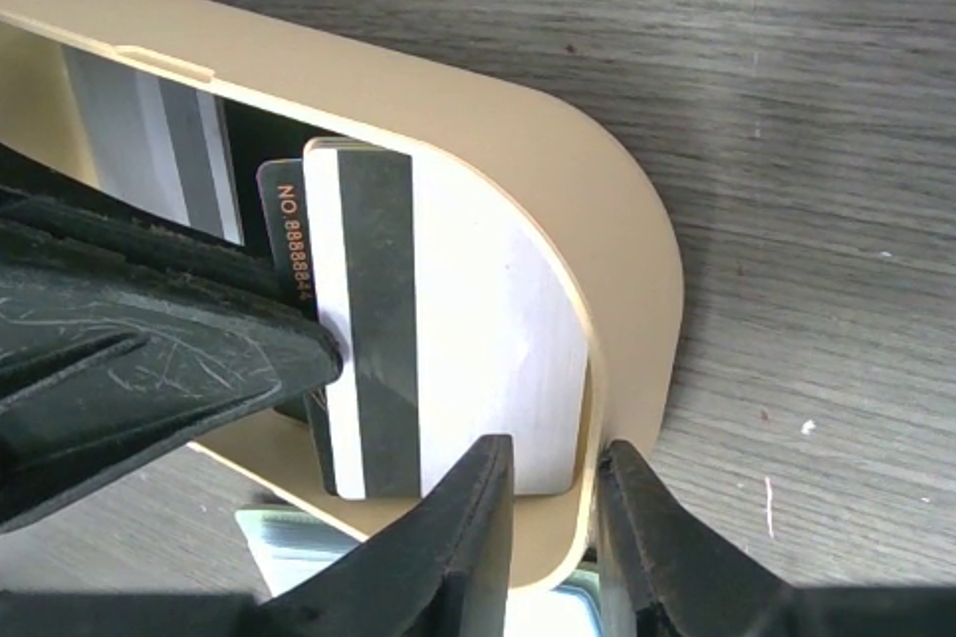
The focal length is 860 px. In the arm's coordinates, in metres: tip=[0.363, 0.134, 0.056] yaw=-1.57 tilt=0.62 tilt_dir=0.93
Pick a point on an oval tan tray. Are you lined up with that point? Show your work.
Oval tan tray: pixel (375, 94)
Where the gripper would land, going straight down: (657, 347)
Offset right in the image ≈ -0.042 m
Offset up in the image ≈ 0.055 m
Image right, in the arm's axes = (cos(yaw), sin(yaw)) = (cos(-1.57), sin(-1.57)) = (0.001, -1.000)
Image up, in the arm's axes = (-sin(yaw), cos(yaw)) = (1.000, 0.001)
Move = offset right * image right + offset up * image up = -0.042 * (0.001, -1.000) + 0.055 * (1.000, 0.001) = (0.055, 0.042) m
Goal = tip + move = (0.363, 0.134) + (0.055, 0.042) = (0.418, 0.176) m
Length of the move = sqrt(0.055^2 + 0.042^2) = 0.069 m
Lined up (within 0.02 m)? 0.069 >= 0.02, so no
